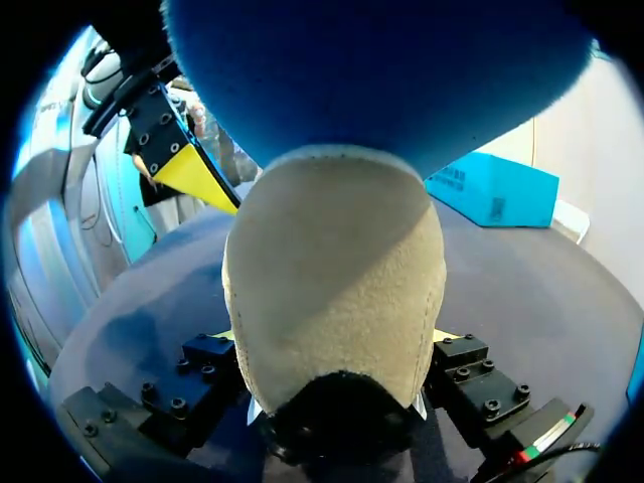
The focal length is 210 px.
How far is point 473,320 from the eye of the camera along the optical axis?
0.497 feet

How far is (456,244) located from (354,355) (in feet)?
0.950

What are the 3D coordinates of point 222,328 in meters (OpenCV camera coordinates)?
(-0.097, 0.069, 0.152)

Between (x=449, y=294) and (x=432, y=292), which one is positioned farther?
(x=449, y=294)

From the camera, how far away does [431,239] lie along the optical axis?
6.0 cm

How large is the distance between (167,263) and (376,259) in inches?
13.05

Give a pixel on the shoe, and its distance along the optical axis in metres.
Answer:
(336, 272), 0.054 metres

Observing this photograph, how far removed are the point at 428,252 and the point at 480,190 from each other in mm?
381

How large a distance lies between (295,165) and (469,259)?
10.52 inches

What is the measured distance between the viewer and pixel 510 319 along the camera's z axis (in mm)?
142

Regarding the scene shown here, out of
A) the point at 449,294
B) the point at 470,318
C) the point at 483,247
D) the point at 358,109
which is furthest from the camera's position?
the point at 483,247

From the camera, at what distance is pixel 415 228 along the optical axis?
5.8 centimetres

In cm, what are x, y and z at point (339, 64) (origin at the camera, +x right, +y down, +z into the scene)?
(0.1, -4.2, 3.5)

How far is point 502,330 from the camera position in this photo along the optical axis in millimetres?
133

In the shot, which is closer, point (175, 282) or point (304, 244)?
point (304, 244)

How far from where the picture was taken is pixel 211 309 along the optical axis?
0.172 metres

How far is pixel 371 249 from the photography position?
0.055 metres

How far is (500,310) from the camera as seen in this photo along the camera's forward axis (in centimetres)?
15.5
